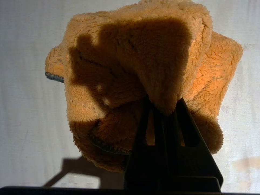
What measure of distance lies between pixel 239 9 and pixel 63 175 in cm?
22.5

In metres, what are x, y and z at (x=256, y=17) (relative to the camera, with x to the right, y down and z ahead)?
(0.115, -0.073, 0.149)

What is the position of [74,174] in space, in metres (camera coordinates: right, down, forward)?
(-0.053, 0.074, 0.172)

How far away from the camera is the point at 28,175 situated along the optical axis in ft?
0.572

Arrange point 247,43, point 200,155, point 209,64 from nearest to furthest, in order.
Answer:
point 200,155
point 209,64
point 247,43

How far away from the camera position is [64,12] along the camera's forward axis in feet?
0.517

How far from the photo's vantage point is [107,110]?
12.5 centimetres

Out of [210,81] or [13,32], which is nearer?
[210,81]

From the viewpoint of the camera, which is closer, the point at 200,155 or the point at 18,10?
the point at 200,155

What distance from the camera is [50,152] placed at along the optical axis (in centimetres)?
17.1

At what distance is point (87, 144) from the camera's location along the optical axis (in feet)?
0.429

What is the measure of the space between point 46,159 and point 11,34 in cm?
11.5

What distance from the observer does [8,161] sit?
174 millimetres

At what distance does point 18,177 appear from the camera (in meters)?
0.175

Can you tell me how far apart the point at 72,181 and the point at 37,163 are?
37 mm

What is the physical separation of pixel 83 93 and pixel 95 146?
3.9cm

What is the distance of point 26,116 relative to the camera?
168mm

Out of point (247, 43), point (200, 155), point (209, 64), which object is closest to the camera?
point (200, 155)

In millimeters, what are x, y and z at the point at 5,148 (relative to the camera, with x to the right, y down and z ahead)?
(-114, 47, 172)

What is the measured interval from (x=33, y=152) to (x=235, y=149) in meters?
0.193

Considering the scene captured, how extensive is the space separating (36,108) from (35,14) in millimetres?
81

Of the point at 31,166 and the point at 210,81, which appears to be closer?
the point at 210,81

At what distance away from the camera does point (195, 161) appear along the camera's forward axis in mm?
75
